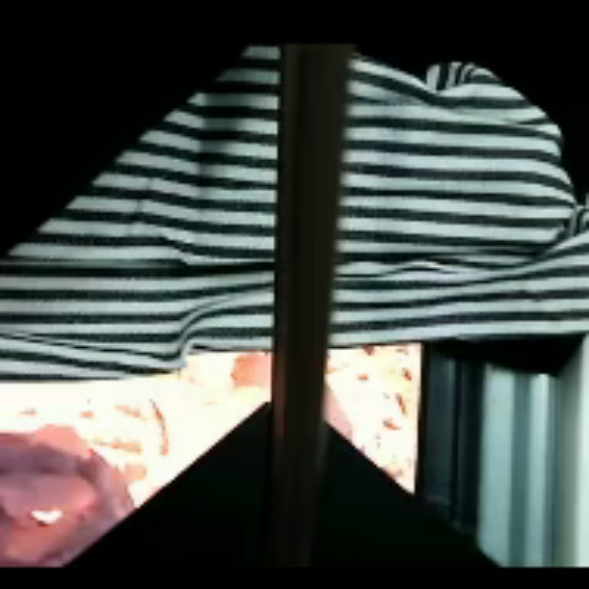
Tell me how far into the scene the point at (484, 534) sits, measured from the camera. A rough figure will do. -> 33 cm
The point at (188, 450) — depth? A rough figure will do. -> 30 cm
distance camera the point at (17, 481)
A rough figure will do. -> 28 cm
Compute the depth of the point at (1, 465) in camera coordinates. A rough figure will do. -> 28 cm
